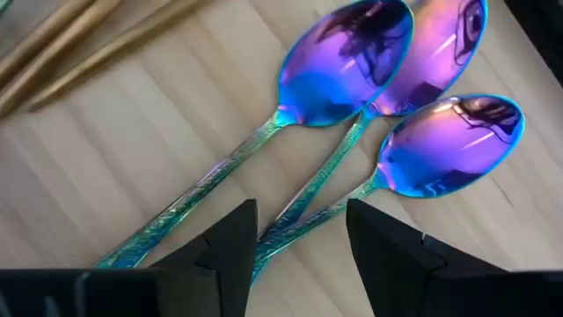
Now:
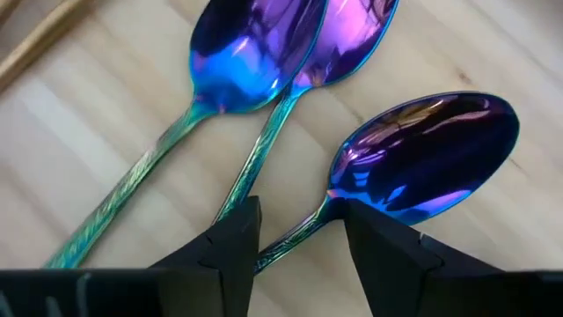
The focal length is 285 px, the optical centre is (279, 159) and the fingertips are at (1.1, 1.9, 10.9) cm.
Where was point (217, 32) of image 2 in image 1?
[309, 54]
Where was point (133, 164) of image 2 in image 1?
[219, 159]
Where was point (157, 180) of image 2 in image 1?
[239, 175]
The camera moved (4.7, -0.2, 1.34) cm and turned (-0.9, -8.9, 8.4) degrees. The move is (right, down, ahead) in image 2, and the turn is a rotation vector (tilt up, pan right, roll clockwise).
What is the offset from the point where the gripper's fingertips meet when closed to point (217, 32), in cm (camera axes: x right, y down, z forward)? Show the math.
Match in image 1: (309, 54)
Lens distortion: small
With the camera's turn undone = (309, 54) rotated by (0.9, 8.9, -8.4) degrees = (338, 40)
Disparity in x = 338 − 217 = 121 px
Pixels from centre = 338 − 279 = 59 px
Depth = (focal length × move right − pixels from centre × move ahead) / disparity = (285 × 4.7 − 59 × 1.34) / 121 = (1339.5 − 79.06) / 121 = 1260.44 / 121 = 10.4 cm
Right of the camera = (x − centre x) × depth / focal length = (217 − 279) × 10.4 / 285 = -2.3 cm
Down from the camera = (y − centre y) × depth / focal length = (32 − 159) × 10.4 / 285 = -4.6 cm
Offset = (right, down, depth) − fingertips = (-2.3, -4.6, 10.4) − (1.1, 1.9, 10.9) = (-3.4, -6.5, -0.5) cm
If I closed now, would that point be between the fingertips? no
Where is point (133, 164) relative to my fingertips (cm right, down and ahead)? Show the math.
Match in image 1: (219, 159)
Lens distortion: small
With the camera's turn undone = (219, 159) rotated by (0.9, 8.9, -8.4) degrees = (264, 160)
Disparity in x = 264 − 133 = 131 px
Pixels from centre = 264 − 279 = -15 px
Depth = (focal length × move right − pixels from centre × move ahead) / disparity = (285 × 4.7 − (-15) × 1.34) / 131 = (1339.5 − (-20.1)) / 131 = 1359.6 / 131 = 10.4 cm
Right of the camera = (x − centre x) × depth / focal length = (133 − 279) × 10.4 / 285 = -5.3 cm
Down from the camera = (y − centre y) × depth / focal length = (164 − 159) × 10.4 / 285 = 0.2 cm
Offset = (right, down, depth) − fingertips = (-5.3, 0.2, 10.4) − (1.1, 1.9, 10.9) = (-6.4, -1.7, -0.5) cm
If I closed now, would that point be between the fingertips? no
